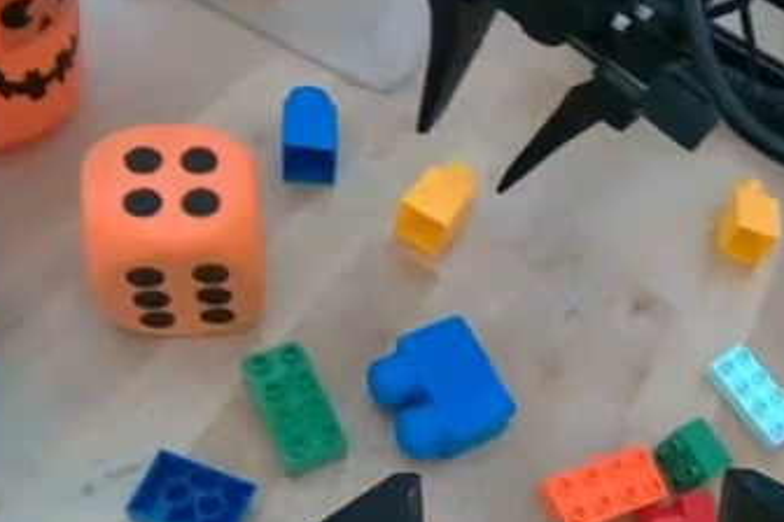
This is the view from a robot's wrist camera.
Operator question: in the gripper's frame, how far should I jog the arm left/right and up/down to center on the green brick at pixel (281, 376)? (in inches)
left 4.7 in / down 3.2 in
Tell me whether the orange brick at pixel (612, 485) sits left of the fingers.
no
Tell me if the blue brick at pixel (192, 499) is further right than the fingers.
no
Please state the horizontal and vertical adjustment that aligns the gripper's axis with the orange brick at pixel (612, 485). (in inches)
right 2.0 in / down 5.6 in
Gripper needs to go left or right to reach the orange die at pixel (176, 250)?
left
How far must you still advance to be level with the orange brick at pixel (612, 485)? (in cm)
approx. 25.7 cm
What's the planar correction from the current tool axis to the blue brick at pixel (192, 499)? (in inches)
left 5.9 in / down 4.7 in
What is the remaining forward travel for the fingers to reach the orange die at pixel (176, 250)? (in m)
approx. 0.239 m
